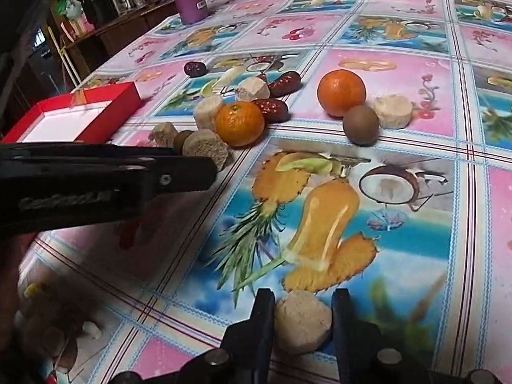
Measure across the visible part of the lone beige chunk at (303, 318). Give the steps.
Physical size: about 2.5 cm
Endpoints: (303, 290), (303, 354)
Apparent size = 354 - 290 = 64 px
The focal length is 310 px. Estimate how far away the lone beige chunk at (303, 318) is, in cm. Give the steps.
Depth = focal length * physical size / apparent size = 310 * 2.5 / 64 = 12.1 cm
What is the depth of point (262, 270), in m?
0.145
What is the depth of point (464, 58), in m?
0.252
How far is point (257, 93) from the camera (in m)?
0.220
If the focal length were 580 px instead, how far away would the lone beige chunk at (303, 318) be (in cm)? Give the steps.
Depth = focal length * physical size / apparent size = 580 * 2.5 / 64 = 22.7 cm
